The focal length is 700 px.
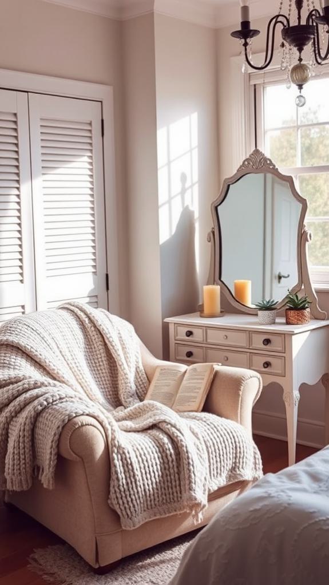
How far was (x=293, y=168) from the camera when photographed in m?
3.97

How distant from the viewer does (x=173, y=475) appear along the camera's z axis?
268 centimetres

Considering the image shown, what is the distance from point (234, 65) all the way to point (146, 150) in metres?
0.77

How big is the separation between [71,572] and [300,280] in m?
1.91

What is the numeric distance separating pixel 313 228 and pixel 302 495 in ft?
7.91

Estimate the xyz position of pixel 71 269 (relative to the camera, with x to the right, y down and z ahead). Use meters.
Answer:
(-0.52, -0.13, 3.87)

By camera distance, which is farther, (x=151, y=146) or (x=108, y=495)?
(x=151, y=146)

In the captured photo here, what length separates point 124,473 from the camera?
2.54 meters

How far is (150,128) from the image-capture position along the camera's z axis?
3926 mm

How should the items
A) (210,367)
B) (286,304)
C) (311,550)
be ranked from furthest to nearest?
1. (286,304)
2. (210,367)
3. (311,550)

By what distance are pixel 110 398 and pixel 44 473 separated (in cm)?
76

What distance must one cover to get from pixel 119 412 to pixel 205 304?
1.05 m

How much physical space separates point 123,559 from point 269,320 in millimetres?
1458

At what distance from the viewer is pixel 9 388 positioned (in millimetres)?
2789

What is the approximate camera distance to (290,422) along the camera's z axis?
11.3 feet

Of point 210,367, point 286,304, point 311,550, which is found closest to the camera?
point 311,550

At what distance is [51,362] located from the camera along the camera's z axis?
3.07 metres

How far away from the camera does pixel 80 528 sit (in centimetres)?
260

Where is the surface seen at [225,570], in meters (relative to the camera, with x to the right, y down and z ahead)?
(0.14, 0.66, 1.65)

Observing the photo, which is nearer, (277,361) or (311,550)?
(311,550)

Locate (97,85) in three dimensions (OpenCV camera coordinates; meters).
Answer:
(-0.38, -1.16, 3.92)

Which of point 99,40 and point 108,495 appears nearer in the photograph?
point 108,495

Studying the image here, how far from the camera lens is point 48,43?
3670 mm
